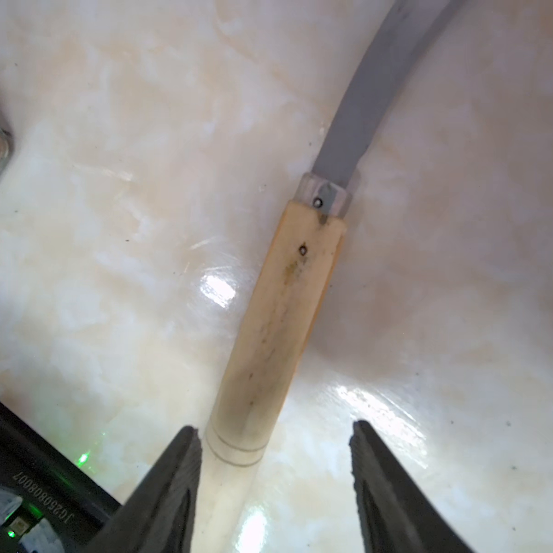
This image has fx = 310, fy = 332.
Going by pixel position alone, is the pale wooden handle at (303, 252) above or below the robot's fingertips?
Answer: Above
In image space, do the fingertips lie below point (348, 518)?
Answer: Nope
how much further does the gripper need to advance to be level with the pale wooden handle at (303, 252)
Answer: Roughly 2.1 centimetres
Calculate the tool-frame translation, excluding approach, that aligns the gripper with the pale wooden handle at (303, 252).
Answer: 0.7 centimetres to the right, 5.1 centimetres up
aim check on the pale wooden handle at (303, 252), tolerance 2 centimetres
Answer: Nope
